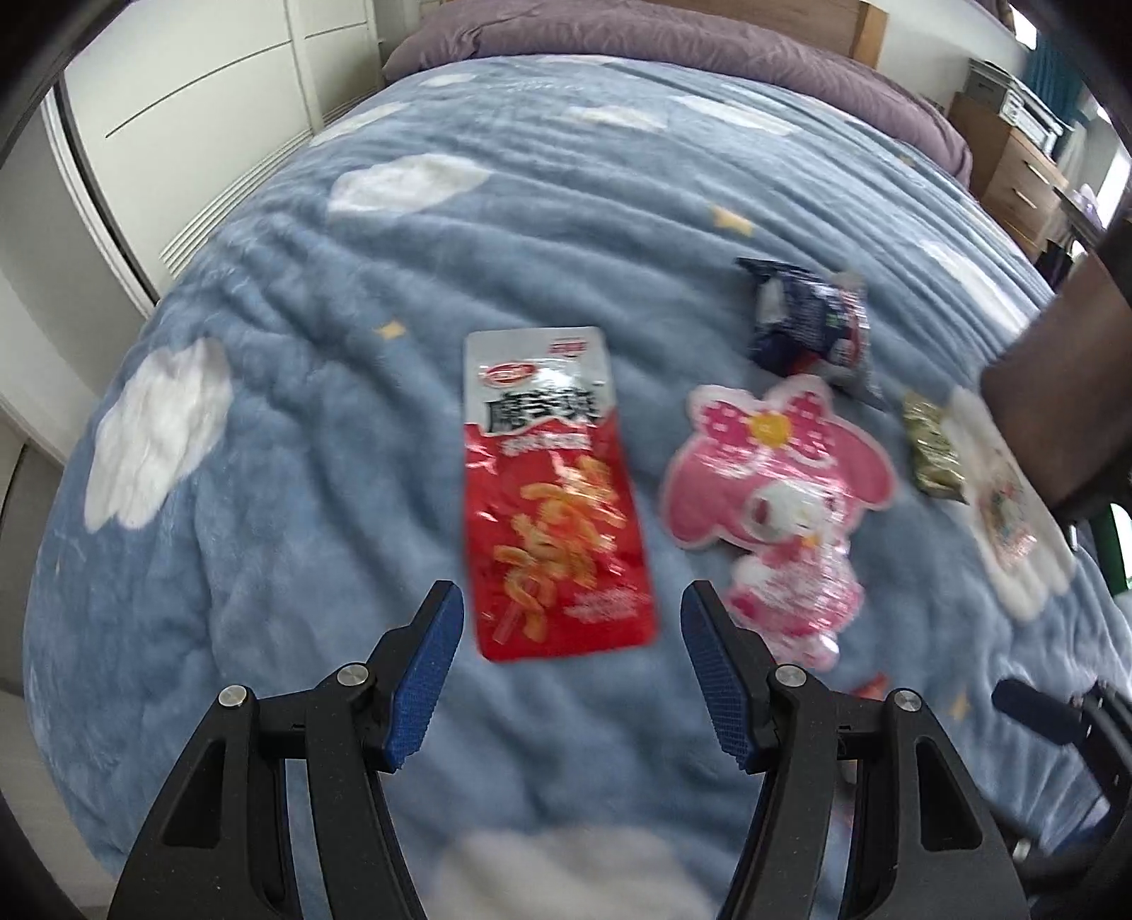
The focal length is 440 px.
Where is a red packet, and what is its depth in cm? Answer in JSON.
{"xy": [556, 554], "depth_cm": 14.8}
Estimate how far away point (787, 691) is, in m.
0.068
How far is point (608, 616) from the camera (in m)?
0.142
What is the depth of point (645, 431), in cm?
17.1
